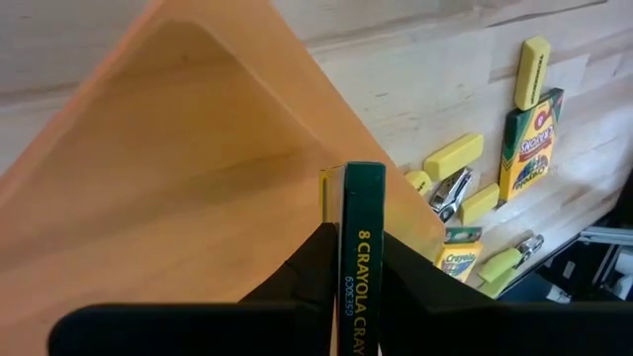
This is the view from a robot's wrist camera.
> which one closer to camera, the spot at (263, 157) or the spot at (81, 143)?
the spot at (81, 143)
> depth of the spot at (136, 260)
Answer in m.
0.17 metres
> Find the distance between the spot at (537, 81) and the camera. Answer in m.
0.27 metres
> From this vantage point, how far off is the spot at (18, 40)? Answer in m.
0.11 metres
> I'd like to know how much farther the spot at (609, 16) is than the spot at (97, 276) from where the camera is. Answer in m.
0.15 metres
